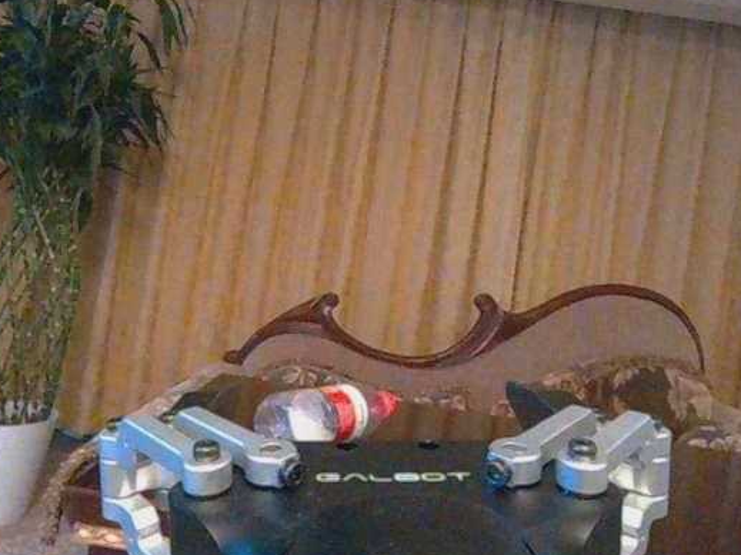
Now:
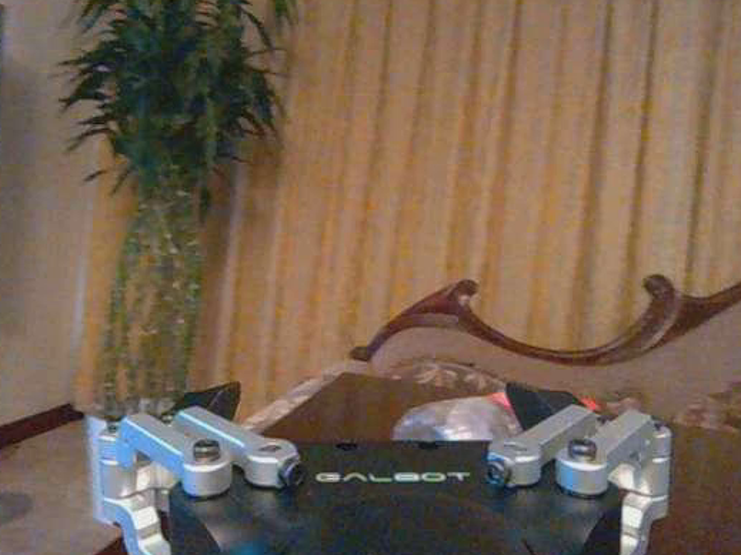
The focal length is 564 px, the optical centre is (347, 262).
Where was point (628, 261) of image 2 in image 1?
[467, 280]
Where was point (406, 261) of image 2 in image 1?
[278, 273]
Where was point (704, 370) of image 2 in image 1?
[515, 372]
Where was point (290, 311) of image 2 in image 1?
[166, 316]
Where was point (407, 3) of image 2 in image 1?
[290, 37]
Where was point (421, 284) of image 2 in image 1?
[292, 294]
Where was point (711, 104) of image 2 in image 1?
[536, 153]
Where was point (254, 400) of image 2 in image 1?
[128, 400]
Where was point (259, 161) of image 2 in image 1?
[141, 172]
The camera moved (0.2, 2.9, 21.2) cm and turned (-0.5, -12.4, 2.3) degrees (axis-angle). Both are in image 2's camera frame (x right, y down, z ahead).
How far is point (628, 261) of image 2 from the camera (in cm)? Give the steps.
Match in image 1: (467, 280)
Lens distortion: small
With the camera's turn undone = (467, 280) rotated by (0.5, 12.4, -2.3) degrees = (603, 268)
Parallax in x = 603 - 628 = -25 px
Pixels from centre = 603 - 347 = 256 px
Depth = (focal length * move right - pixels from centre * move ahead) / parallax = (564 * 0.2 - 256 * 21.2) / (-25) = (112.8 - 5427.2) / (-25) = -5314.4 / (-25) = 212.6 cm
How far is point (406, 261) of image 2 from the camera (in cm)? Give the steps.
Match in image 1: (278, 273)
Lens distortion: small
With the camera's turn undone = (278, 273) rotated by (0.5, 12.4, -2.3) degrees = (401, 268)
Parallax in y = 268 - 261 = 7 px, too small to triangulate
Depth by eye: about 233.8 cm
